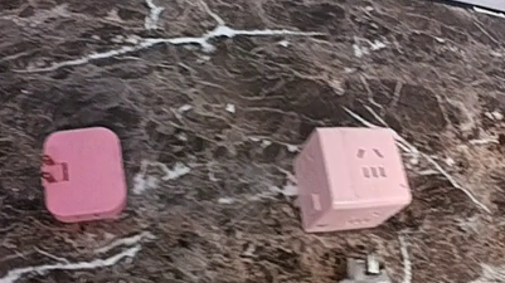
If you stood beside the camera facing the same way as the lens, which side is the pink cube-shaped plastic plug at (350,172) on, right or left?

right

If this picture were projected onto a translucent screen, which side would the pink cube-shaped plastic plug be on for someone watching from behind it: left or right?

left

